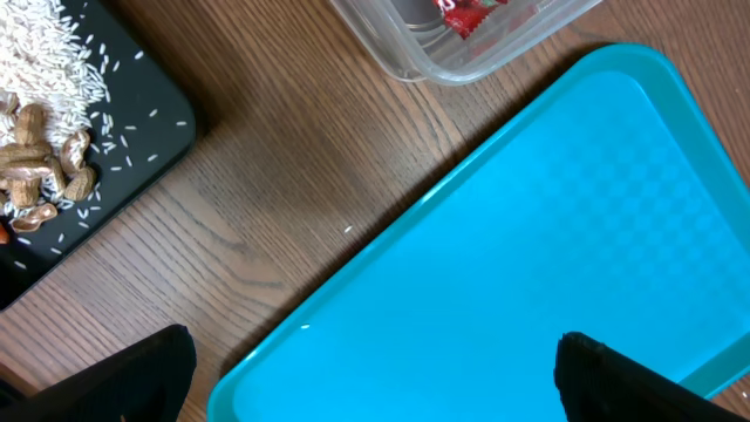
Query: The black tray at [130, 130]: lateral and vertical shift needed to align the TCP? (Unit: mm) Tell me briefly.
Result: That's 151 millimetres to the left and 15 millimetres up.
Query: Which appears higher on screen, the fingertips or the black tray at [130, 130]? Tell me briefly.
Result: The black tray at [130, 130] is higher in the frame.
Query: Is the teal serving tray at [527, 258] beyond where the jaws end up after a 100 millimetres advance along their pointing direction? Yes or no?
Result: Yes
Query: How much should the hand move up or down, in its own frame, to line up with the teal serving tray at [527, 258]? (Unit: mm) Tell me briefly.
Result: You'd move 83 millimetres down.
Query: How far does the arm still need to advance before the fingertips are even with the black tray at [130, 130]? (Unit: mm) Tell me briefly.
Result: Approx. 159 millimetres.
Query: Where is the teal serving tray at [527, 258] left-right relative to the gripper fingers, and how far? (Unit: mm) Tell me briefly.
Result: Looks like 113 millimetres to the right.
